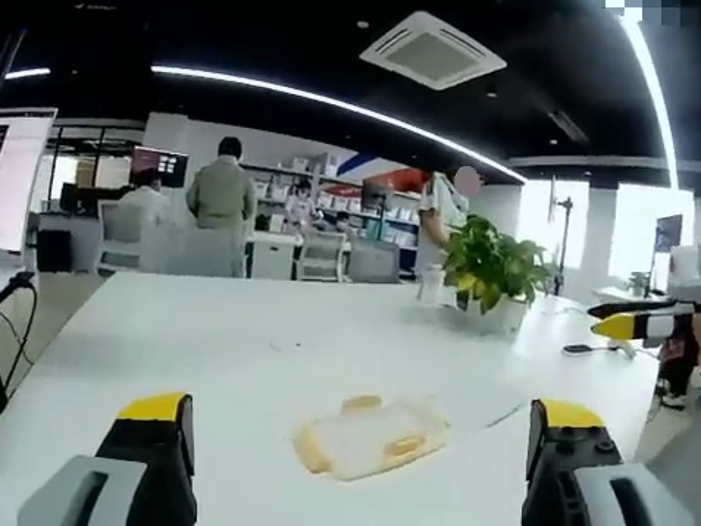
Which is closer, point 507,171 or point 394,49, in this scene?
point 394,49

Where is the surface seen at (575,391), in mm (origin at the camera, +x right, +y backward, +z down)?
(454, -470, 267)

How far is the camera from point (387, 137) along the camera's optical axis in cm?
563.4

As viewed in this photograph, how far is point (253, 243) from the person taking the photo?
3011 mm

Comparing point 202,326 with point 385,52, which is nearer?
point 202,326

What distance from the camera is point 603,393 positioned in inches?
17.62

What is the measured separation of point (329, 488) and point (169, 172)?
3406 millimetres

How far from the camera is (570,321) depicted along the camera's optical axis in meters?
1.069

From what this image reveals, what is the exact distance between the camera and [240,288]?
999mm

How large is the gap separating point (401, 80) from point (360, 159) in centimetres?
286.3

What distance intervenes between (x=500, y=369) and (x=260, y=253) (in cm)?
276.9

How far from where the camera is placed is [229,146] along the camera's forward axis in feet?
7.856

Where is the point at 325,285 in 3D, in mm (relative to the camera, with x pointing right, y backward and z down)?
(-100, -1237, 91)

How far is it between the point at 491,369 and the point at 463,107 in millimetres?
4092

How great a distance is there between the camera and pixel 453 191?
6.240 feet

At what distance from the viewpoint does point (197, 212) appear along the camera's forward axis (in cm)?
238.0

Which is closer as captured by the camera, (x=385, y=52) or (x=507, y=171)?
(x=385, y=52)
